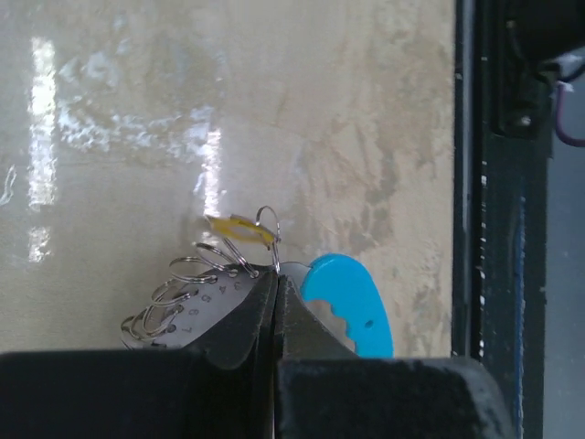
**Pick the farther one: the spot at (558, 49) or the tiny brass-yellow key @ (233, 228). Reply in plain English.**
I think the spot at (558, 49).

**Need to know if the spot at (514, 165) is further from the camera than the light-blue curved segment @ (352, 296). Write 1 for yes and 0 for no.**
1

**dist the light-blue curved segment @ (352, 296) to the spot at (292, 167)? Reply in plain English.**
Roughly 9.2 cm.

